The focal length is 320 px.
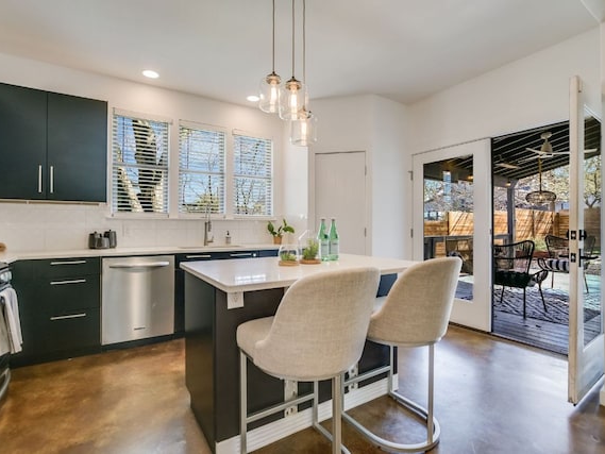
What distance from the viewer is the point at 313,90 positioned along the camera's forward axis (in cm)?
398

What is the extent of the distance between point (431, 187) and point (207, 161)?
297cm

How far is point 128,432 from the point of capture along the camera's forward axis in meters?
1.84

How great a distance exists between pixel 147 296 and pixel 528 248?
521 centimetres

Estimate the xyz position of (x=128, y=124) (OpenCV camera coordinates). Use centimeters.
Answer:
(-203, -119, 366)

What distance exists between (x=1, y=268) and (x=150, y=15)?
2.17 metres

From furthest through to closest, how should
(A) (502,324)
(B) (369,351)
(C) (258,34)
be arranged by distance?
1. (A) (502,324)
2. (C) (258,34)
3. (B) (369,351)

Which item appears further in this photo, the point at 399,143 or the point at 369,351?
the point at 399,143

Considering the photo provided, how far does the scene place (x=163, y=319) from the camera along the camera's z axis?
10.8 ft

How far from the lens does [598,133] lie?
2.42 metres

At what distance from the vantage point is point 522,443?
5.78 ft

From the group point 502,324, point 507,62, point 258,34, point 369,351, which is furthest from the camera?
point 502,324

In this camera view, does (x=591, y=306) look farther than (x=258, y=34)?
No

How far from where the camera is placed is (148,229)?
12.5 ft

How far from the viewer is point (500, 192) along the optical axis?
20.0 feet

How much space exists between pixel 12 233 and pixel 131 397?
2.17m

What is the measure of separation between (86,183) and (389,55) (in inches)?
130

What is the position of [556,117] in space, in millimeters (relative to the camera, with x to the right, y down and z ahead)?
(2357, -1018, 3007)

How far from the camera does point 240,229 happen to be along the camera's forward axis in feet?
14.7

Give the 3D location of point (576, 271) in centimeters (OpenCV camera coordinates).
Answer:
(176, 29, 209)

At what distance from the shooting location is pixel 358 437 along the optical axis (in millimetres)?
1797

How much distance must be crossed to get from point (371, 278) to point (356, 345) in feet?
1.00

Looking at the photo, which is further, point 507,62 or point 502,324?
point 502,324
